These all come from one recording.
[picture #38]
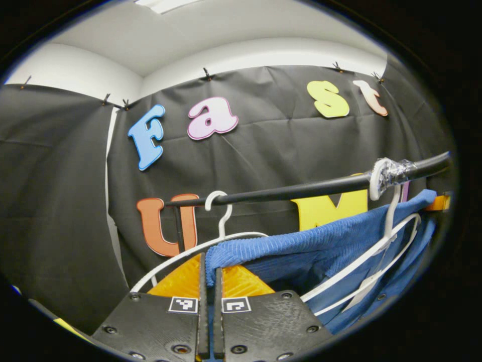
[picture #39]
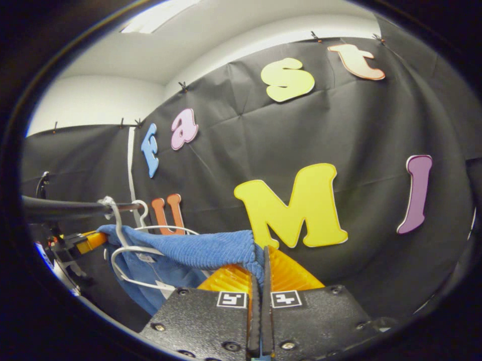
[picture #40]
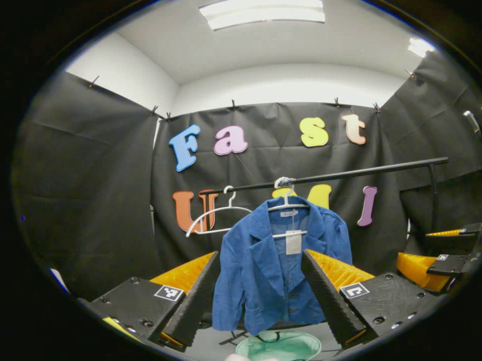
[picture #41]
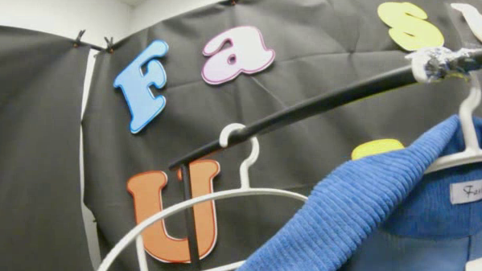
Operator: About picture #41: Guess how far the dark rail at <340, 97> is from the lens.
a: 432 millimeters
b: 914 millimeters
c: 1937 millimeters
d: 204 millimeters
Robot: d: 204 millimeters
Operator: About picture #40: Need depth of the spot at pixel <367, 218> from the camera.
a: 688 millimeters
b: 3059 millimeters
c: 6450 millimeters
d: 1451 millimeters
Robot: a: 688 millimeters
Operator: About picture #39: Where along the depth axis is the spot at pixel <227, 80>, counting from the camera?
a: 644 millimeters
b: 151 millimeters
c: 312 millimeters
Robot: a: 644 millimeters
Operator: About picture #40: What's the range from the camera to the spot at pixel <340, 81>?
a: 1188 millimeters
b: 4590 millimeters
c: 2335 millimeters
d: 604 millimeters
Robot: a: 1188 millimeters
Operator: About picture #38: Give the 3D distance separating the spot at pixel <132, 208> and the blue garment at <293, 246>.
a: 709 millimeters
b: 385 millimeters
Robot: a: 709 millimeters
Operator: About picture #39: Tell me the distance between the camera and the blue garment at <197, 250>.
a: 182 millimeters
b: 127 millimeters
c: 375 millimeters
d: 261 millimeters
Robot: b: 127 millimeters
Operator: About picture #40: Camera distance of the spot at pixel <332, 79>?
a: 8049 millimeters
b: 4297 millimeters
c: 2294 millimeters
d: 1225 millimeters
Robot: d: 1225 millimeters
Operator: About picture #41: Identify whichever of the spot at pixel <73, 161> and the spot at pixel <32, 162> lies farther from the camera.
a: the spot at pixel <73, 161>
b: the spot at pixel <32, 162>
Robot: a: the spot at pixel <73, 161>
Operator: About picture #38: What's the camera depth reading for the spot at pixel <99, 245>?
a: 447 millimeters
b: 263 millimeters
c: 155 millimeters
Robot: a: 447 millimeters
